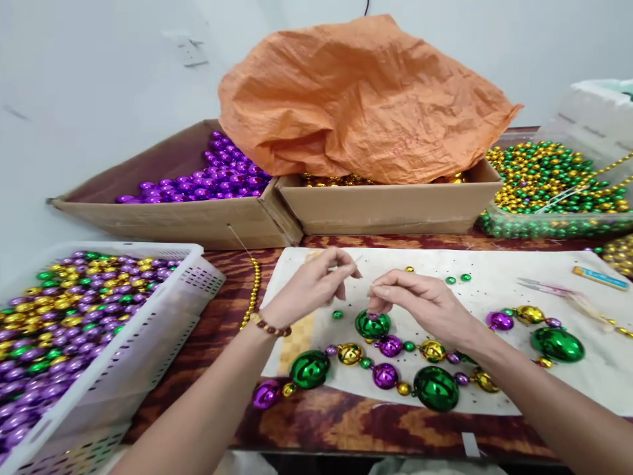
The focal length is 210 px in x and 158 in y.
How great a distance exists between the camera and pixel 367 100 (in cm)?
28.4

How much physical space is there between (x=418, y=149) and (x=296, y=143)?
0.706ft

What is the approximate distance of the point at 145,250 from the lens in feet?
1.582

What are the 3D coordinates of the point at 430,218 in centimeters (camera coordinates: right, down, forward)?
(23.9, -5.3, 39.8)

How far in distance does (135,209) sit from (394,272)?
49.4 centimetres

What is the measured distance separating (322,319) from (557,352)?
1.200 feet

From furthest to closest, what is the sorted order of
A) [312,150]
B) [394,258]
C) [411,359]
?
[394,258], [312,150], [411,359]

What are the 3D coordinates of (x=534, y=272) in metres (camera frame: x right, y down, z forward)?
(0.439, 0.099, 0.341)

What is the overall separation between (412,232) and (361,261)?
0.509 feet

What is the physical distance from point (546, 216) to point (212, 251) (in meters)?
0.825

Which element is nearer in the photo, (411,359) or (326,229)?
(411,359)

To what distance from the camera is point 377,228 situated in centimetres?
47.6

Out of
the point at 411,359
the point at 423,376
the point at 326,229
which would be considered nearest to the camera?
the point at 423,376

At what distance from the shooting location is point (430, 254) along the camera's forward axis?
430mm

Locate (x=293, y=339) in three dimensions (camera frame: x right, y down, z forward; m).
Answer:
(-0.037, 0.239, 0.390)

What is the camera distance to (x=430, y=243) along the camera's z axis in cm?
45.5

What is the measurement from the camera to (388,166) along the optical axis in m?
0.335

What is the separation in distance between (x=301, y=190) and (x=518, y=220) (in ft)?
1.475

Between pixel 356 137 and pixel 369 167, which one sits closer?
pixel 356 137

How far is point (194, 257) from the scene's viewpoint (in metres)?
0.422

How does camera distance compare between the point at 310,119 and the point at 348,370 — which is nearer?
the point at 310,119

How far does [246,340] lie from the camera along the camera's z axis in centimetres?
22.8

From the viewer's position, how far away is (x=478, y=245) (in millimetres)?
418
